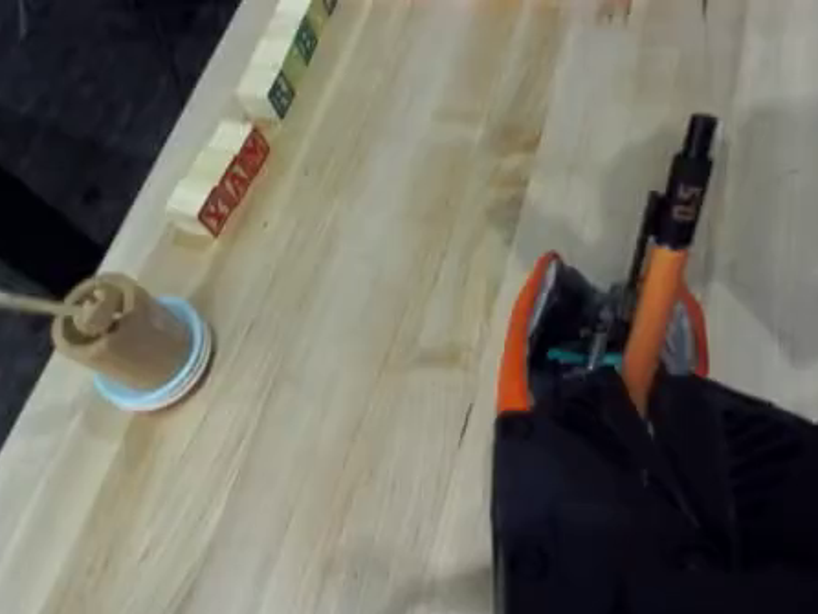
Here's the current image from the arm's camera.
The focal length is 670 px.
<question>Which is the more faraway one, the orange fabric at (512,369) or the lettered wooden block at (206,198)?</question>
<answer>The lettered wooden block</answer>
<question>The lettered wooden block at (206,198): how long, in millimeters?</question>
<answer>96 millimeters</answer>
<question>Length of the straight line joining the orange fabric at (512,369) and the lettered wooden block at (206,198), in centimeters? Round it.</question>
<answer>30 centimeters</answer>
